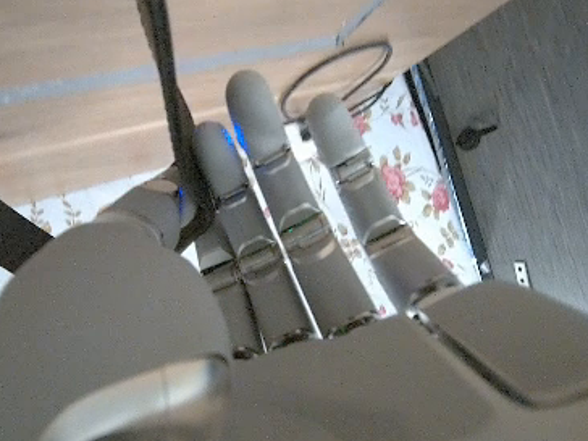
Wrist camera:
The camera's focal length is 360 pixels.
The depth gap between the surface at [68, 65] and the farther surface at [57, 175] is 6.0 inches.
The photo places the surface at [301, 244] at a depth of 4.6 inches.
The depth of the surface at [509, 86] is 54.7 inches.
